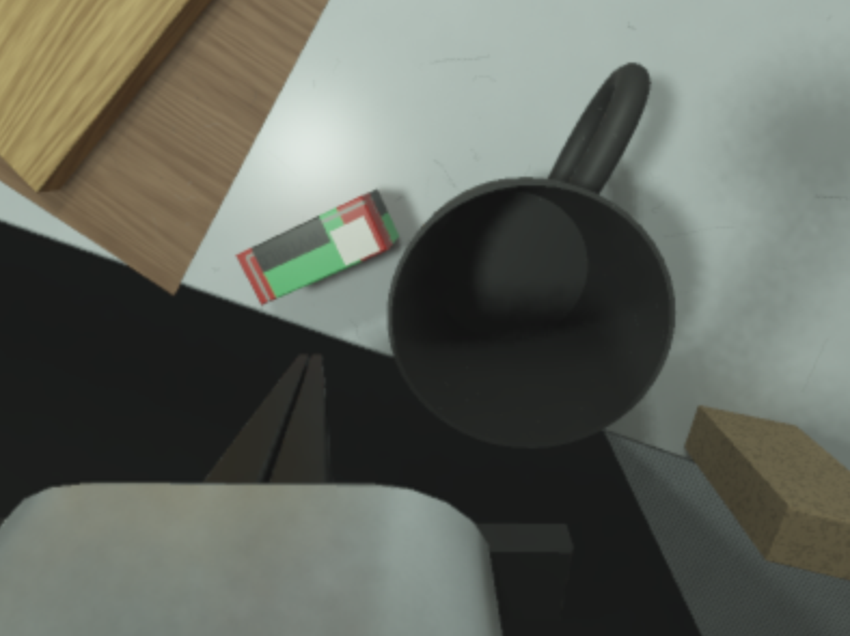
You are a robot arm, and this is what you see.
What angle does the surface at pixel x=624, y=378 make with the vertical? 1 deg
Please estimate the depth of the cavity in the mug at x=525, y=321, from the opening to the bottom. 76 millimeters
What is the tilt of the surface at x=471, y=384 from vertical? 4 deg
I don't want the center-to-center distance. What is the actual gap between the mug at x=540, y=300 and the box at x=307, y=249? 9 millimeters
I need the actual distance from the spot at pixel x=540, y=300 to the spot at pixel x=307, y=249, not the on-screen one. 104 millimeters
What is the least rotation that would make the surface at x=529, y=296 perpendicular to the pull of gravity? 0 deg
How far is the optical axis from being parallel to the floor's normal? 18 deg
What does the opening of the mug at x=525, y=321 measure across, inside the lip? 81 millimeters
